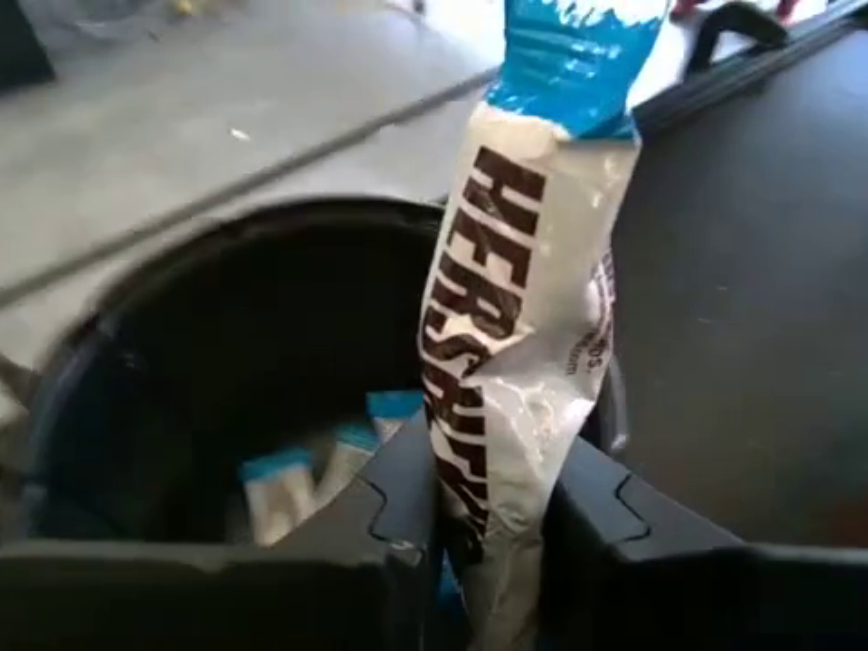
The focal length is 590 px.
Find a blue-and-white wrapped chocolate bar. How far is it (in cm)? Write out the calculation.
Position in the image: (525, 326)
Endpoints: (421, 300), (612, 332)
Size in the image = sqrt((612 - 421)^2 + (332 - 300)^2) = 194 px
Actual size: about 2.4 cm
Depth = focal length * actual size / size in the image = 590 * 2.4 / 194 = 7.3 cm
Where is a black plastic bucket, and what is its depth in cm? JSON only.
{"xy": [207, 391], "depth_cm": 23.4}
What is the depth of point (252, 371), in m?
0.241
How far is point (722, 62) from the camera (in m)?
0.509
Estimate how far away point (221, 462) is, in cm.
24.7
